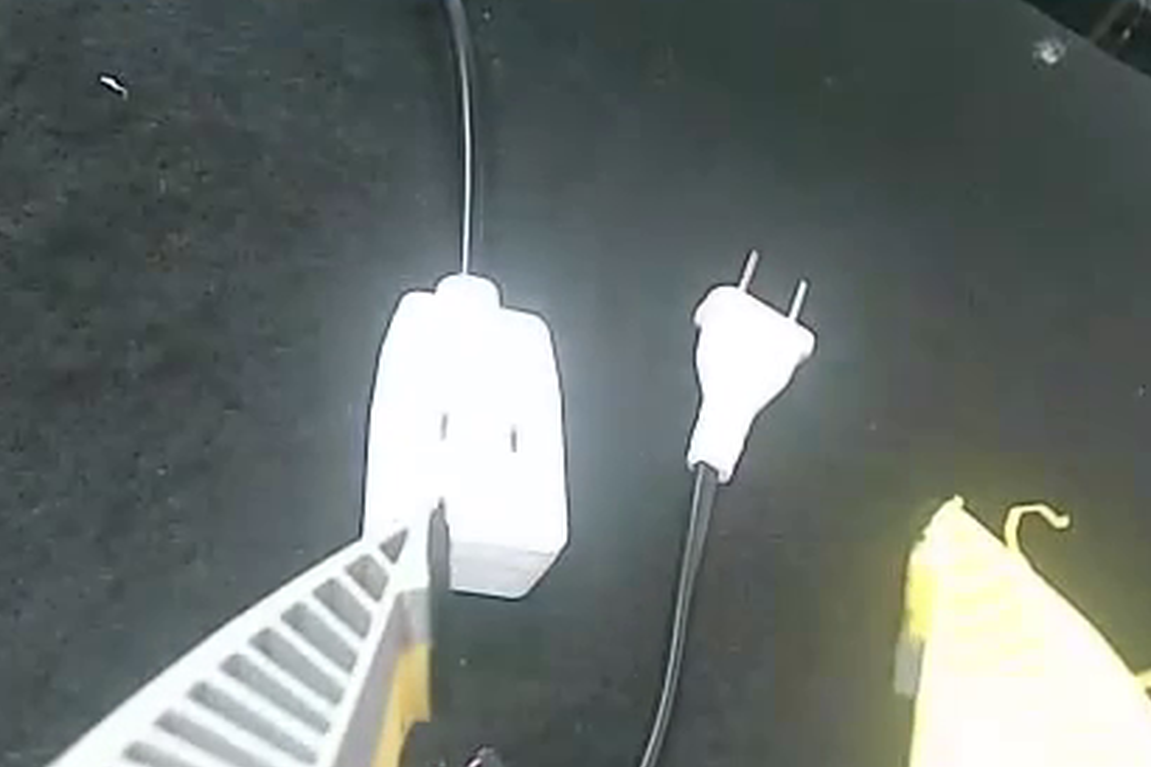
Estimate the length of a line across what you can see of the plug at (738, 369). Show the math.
Physical span ~ 2.0 cm
Endpoints: (696, 341), (778, 395)
Span in the image = sqrt((778 - 696)**2 + (395 - 341)**2) = 98 px
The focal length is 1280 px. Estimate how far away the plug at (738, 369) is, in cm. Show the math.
Distance = focal length * physical span / span in the image = 1280 * 2.0 / 98 = 26.1 cm
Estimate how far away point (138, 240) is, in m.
0.23
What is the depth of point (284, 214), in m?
0.25
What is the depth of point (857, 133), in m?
0.33
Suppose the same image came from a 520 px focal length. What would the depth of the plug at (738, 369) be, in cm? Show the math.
Distance = focal length * physical span / span in the image = 520 * 2.0 / 98 = 10.6 cm
